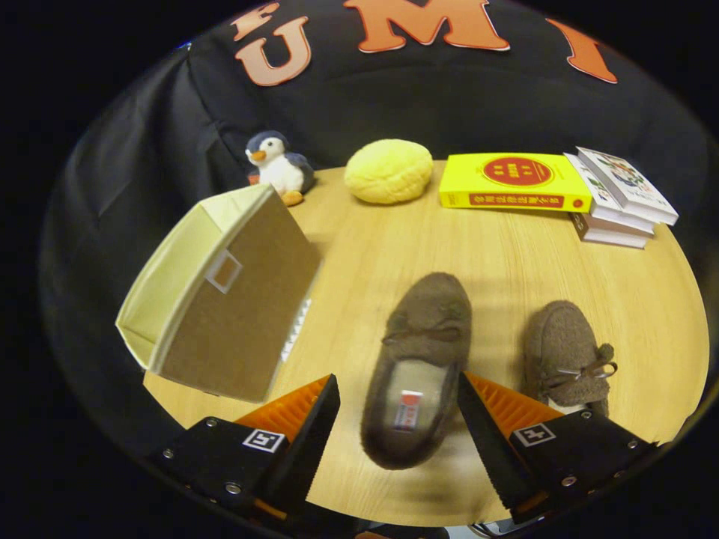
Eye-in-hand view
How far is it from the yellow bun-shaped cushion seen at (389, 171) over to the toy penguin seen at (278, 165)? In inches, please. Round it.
about 11 in
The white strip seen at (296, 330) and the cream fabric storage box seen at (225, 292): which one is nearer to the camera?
the cream fabric storage box
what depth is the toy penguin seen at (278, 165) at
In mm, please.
about 504 mm
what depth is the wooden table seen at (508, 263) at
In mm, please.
about 287 mm
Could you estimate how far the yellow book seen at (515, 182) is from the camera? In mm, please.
about 322 mm
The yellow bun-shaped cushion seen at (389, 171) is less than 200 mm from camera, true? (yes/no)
no
